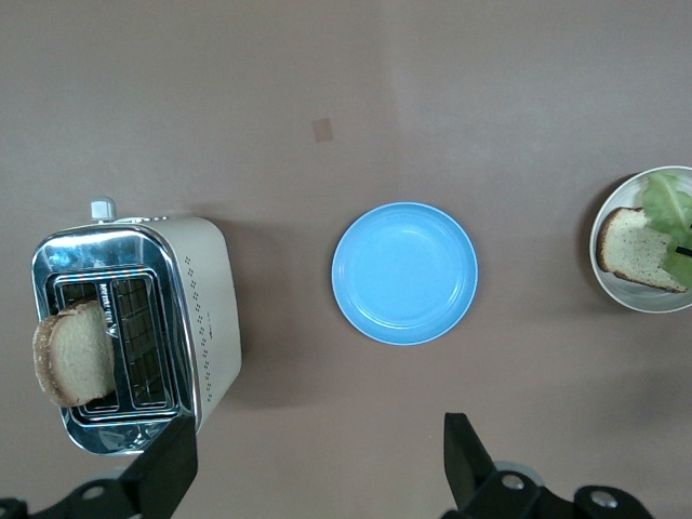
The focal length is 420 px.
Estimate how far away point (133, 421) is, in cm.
44.2
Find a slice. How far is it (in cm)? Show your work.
Pixel: (72, 346)
Endpoints: (61, 310), (85, 403)
Size in pixels = √((85 − 61)² + (403 − 310)²) = 96 px
Actual size ≈ 9.7 cm
Depth = focal length × actual size / size in pixels = 420 × 9.7 / 96 = 42.4 cm
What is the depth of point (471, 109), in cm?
55.9
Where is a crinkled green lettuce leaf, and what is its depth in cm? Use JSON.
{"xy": [666, 204], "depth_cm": 55.4}
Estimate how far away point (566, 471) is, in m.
0.64
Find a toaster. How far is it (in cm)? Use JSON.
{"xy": [157, 275], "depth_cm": 41.6}
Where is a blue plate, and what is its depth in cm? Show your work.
Pixel: (404, 267)
Endpoints: (332, 274), (477, 274)
Size in pixels = 477 − 332 = 145 px
Actual size ≈ 19.9 cm
Depth = focal length × actual size / size in pixels = 420 × 19.9 / 145 = 57.6 cm
